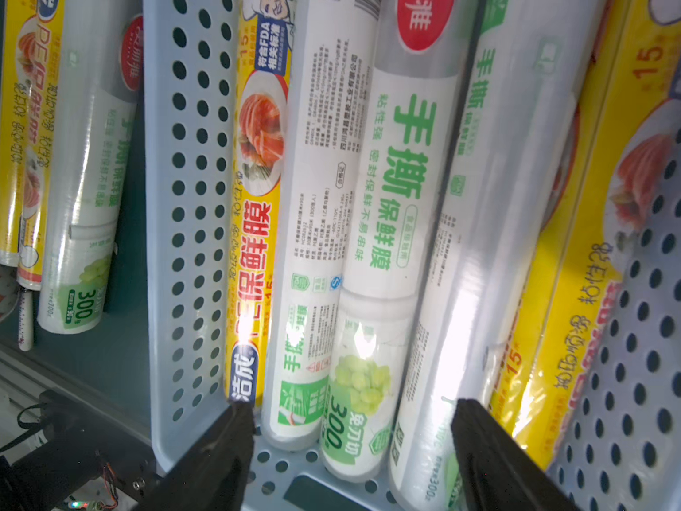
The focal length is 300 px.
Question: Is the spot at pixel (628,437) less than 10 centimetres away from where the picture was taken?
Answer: No.

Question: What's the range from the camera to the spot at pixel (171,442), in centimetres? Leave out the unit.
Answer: 20.0

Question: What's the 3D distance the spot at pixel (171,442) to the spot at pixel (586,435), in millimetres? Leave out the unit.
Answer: 250

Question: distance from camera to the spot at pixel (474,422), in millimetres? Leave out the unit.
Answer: 85

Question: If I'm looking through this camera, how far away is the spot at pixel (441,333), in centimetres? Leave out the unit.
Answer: 15.4

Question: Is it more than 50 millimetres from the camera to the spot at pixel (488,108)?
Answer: Yes.

